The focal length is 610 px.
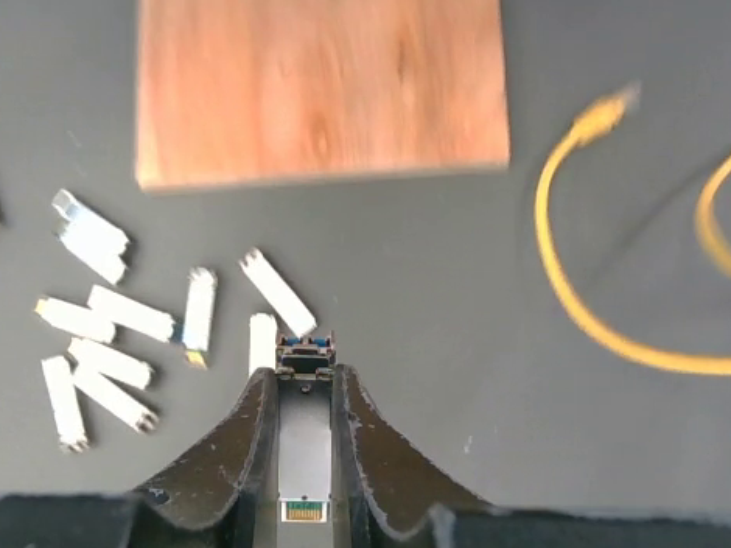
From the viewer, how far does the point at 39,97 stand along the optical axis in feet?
1.28

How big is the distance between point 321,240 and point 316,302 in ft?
0.12

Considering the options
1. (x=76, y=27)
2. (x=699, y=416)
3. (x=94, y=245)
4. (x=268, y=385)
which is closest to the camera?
(x=268, y=385)

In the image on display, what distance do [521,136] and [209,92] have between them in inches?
7.47

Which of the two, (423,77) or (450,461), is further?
(423,77)

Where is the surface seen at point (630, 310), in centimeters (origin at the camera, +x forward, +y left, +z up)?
(34.7, -14.7, -2.1)

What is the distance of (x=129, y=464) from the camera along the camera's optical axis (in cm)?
34.9

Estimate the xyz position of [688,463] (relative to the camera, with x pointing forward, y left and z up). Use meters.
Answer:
(0.333, -0.173, -0.102)

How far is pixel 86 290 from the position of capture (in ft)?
1.20

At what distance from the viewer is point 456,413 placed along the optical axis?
0.34m

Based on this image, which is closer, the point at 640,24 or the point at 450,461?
the point at 450,461

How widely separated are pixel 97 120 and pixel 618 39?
0.32 m

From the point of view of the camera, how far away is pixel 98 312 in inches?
14.09

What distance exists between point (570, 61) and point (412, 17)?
0.10m

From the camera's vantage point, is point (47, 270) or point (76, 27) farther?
point (76, 27)

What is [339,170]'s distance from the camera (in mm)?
360

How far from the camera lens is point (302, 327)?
350mm

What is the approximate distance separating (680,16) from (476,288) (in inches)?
7.90

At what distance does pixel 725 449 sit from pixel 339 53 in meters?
0.31

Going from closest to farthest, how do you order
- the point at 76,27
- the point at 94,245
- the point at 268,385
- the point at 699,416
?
the point at 268,385 < the point at 699,416 < the point at 94,245 < the point at 76,27

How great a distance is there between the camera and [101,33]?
39.3cm

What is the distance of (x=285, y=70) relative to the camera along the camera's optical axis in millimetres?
372

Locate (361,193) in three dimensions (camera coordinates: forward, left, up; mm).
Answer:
(366, 3, 47)
